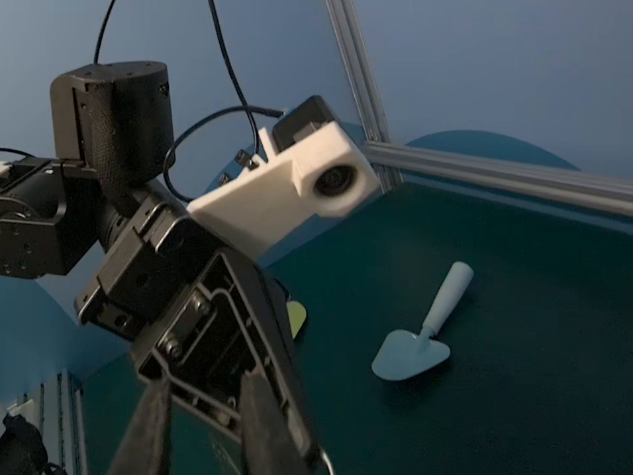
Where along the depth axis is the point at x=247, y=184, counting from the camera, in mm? 201 millimeters
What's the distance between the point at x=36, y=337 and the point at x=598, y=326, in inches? 30.5 inches
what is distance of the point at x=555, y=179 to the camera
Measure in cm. 67.4 centimeters
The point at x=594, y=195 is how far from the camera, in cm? 64.4 centimeters
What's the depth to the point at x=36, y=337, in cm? 71.7 centimeters
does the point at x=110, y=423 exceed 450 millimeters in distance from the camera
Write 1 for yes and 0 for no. 1
